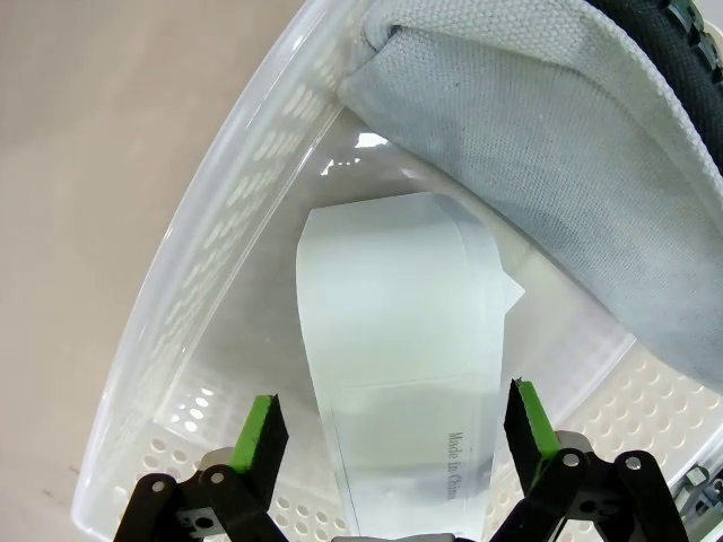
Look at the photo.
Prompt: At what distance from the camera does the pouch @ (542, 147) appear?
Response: 9.2 cm

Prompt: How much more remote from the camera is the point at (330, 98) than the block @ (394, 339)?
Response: 3.1 cm

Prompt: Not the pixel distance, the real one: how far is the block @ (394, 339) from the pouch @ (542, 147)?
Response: 6.0 cm

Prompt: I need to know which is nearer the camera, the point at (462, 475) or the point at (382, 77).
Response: the point at (382, 77)

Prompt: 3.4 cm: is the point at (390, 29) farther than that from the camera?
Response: yes

